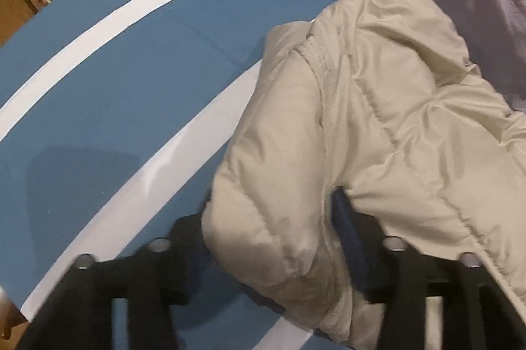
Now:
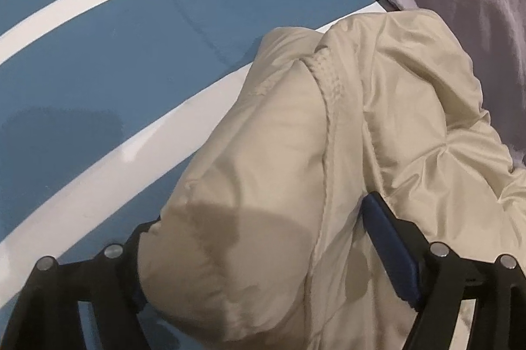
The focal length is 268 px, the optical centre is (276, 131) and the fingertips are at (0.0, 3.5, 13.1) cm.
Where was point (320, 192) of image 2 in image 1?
[322, 149]
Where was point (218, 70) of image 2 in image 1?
[230, 71]
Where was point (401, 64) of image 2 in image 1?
[383, 36]
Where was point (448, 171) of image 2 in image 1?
[442, 122]
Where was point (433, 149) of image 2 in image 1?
[422, 104]
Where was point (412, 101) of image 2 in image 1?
[398, 66]
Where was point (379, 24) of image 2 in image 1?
[359, 5]
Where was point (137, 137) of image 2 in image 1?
[172, 142]
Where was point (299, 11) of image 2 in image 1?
[293, 7]
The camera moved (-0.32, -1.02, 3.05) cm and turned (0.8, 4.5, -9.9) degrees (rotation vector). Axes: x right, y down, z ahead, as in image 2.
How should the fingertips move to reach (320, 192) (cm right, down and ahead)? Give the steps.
Match in image 1: (322, 149)
Lens distortion: small
Without the rotation = (322, 149) rotated by (-0.8, -4.5, 9.9) degrees = (297, 158)
Shift in y = 158 - 192 = -34 px
Pixels from centre = 158 - 131 = 27 px
Depth = (focal length * move down - pixels from centre * move ahead) / shift = (268 * (-1.02) - 27 * 3.05) / (-34) = (-273.36 - 82.35) / (-34) = -355.71 / (-34) = 10.5 cm
Right of the camera = (x - centre x) * depth / focal length = (320 - 276) * 10.5 / 268 = 1.7 cm
Down from the camera = (y - centre y) * depth / focal length = (192 - 131) * 10.5 / 268 = 2.4 cm
From the fingertips = (right, down, depth) - fingertips = (1.7, 2.4, 10.5) - (0.0, 3.5, 13.1) = (1.7, -1.1, -2.6) cm
Between the fingers? maybe
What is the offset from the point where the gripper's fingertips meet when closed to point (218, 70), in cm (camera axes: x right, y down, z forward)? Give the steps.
Match in image 1: (230, 71)
Lens distortion: small
Without the rotation = (230, 71) rotated by (-0.8, -4.5, 9.9) degrees = (219, 65)
Shift in y = 65 - 70 = -5 px, too small to triangulate
Depth by eye ~ 16.9 cm
Right of the camera ~ -3.8 cm
Down from the camera ~ -3.9 cm
From the fingertips = (right, down, depth) - fingertips = (-3.8, -3.9, 16.9) - (0.0, 3.5, 13.1) = (-3.8, -7.4, 3.8) cm
Between the fingers? no
